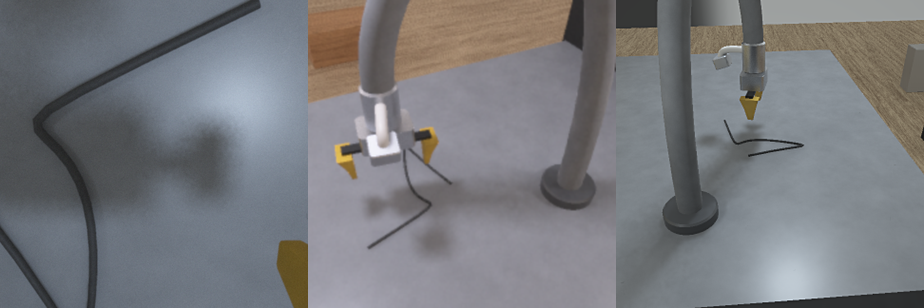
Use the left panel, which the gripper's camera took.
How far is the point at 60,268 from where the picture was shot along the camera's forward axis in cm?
18.3

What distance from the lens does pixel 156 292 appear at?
0.185 metres

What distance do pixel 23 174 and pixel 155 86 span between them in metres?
0.085

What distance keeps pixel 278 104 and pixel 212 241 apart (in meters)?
0.082

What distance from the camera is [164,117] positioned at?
0.154m

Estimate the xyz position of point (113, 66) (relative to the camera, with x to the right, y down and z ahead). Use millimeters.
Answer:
(-19, -42, 147)

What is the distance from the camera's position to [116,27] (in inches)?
5.61

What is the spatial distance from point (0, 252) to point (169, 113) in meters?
0.128

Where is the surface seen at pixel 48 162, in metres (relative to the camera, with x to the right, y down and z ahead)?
(-0.056, 0.005, 0.163)

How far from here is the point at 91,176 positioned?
164mm

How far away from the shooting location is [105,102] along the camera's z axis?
6.01 inches

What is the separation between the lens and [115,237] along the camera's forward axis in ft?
0.574

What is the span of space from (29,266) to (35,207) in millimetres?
40

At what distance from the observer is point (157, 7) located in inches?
5.49

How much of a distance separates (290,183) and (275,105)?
0.142 feet

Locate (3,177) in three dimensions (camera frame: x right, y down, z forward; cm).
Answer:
(-8.1, 1.3, 16.7)

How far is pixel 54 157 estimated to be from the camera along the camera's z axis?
162 mm
